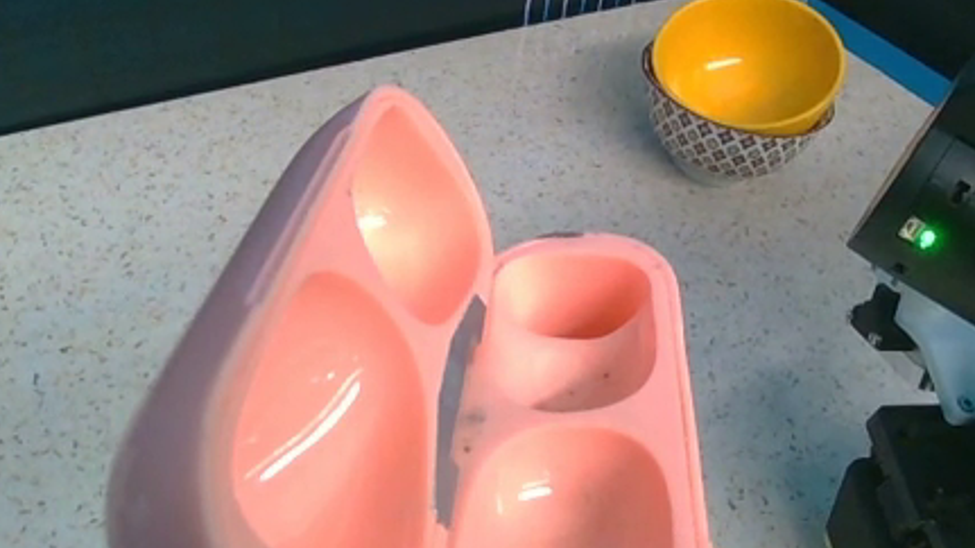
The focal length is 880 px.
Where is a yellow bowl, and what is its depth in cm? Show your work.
Pixel: (747, 57)
Endpoints: (658, 36), (840, 81)
Apparent size = sqrt((840 - 658)^2 + (81 - 36)^2) = 187 px
True size ≈ 11.0 cm
Distance = focal length * true size / apparent size = 880 * 11.0 / 187 = 51.8 cm
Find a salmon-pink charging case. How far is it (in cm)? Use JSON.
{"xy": [410, 458], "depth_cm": 6.3}
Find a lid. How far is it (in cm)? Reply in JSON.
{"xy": [279, 503], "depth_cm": 5.3}
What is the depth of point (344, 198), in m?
0.068
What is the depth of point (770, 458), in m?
0.404
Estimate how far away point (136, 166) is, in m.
0.476
